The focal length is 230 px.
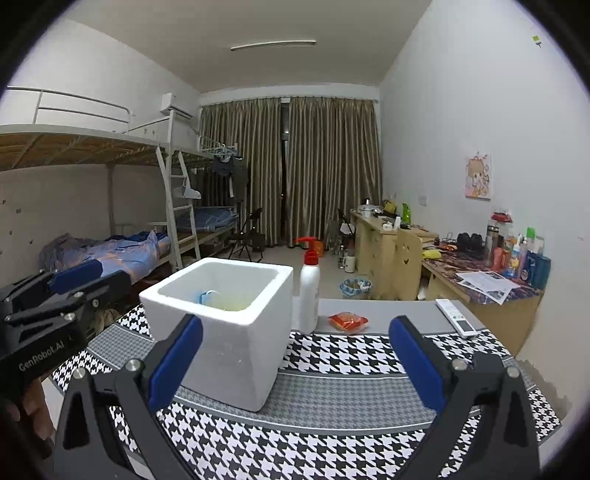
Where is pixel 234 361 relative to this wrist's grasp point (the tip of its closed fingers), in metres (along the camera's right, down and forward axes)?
(-0.070, 0.088, 0.100)

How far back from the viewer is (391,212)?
286.2 centimetres

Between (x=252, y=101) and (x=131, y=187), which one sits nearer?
(x=131, y=187)

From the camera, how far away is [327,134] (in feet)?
11.541

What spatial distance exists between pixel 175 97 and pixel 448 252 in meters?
3.921

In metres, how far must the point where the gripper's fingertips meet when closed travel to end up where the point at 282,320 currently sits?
0.217

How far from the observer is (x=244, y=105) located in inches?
137.32

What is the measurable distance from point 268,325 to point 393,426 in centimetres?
23.0

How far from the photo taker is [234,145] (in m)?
3.689

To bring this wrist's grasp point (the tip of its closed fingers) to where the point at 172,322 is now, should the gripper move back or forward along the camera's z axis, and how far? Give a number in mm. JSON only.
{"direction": "forward", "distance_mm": 110}

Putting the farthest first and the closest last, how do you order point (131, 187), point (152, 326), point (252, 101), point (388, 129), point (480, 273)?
point (252, 101), point (388, 129), point (131, 187), point (480, 273), point (152, 326)

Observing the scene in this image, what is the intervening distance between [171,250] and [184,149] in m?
1.079

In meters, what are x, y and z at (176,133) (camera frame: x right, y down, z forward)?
(-2.013, -1.985, 3.050)

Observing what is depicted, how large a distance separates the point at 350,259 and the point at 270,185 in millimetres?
1948

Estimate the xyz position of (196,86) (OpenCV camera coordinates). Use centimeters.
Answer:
(-187.5, -313.2, 313.9)

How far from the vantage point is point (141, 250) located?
1.397 metres

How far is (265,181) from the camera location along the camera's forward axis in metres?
3.834

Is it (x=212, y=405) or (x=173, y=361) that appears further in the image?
(x=212, y=405)

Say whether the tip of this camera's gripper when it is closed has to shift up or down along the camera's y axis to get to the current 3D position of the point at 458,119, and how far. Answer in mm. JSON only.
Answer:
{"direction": "up", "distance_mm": 1078}

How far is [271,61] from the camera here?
259.5 centimetres

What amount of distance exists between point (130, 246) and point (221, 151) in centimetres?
212.2

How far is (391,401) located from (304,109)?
4173 mm

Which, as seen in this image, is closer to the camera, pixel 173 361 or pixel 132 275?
pixel 173 361

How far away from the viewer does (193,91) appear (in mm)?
3183

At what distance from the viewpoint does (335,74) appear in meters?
2.962

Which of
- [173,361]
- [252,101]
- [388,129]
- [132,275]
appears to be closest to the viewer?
[173,361]

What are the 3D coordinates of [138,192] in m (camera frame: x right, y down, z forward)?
(-2.115, -0.801, 2.436)
